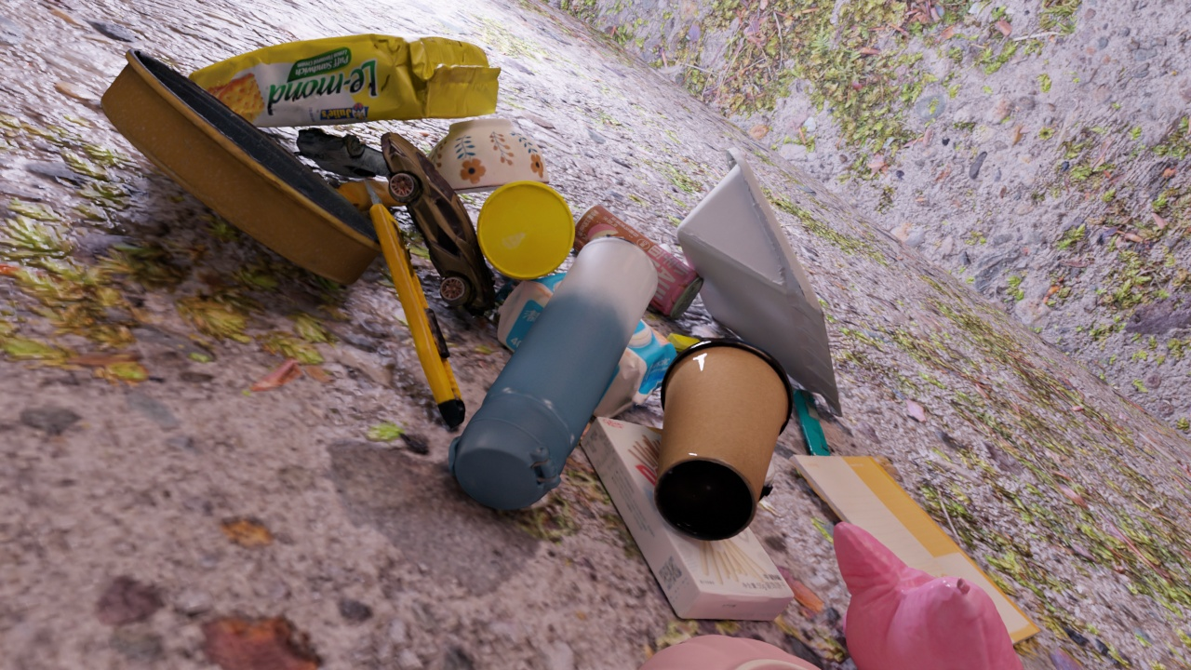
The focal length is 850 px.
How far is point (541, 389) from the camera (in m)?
0.515
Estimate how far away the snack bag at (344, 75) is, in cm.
73.1
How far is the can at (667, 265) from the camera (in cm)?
92.3
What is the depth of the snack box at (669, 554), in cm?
56.5
